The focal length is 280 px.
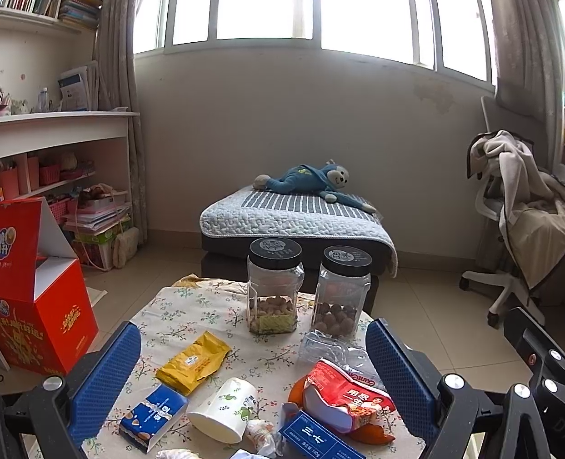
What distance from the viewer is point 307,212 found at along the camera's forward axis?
2.747ft

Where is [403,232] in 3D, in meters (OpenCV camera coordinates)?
(0.635, 0.008, 1.371)

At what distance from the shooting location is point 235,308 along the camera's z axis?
1.846 ft

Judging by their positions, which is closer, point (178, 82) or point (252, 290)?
point (252, 290)

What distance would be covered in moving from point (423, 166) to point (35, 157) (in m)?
1.789

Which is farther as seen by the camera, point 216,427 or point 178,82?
point 178,82

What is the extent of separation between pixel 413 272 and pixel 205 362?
1.259m

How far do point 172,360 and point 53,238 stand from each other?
1.772ft

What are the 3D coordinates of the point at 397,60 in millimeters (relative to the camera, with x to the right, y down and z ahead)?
(575, -821, 1107)

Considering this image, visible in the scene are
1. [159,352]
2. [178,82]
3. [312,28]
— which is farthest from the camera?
[178,82]

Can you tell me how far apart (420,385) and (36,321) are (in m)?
0.760

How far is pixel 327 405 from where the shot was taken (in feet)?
0.987

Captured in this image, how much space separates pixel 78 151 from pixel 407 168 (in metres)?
1.684

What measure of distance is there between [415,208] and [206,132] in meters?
1.105

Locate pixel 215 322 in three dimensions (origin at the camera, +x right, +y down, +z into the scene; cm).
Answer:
(-13.0, 18.2, 51.7)

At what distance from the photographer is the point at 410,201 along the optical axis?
4.329ft

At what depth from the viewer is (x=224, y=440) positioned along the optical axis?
27.2 cm

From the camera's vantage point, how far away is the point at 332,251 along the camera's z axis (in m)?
0.511

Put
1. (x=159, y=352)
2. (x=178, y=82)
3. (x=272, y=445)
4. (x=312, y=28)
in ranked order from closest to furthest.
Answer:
(x=272, y=445), (x=159, y=352), (x=312, y=28), (x=178, y=82)

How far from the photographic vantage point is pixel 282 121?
1.241 metres

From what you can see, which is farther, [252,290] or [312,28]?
[312,28]

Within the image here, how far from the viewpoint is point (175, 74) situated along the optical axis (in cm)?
117.6

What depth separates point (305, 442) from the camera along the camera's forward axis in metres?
0.248
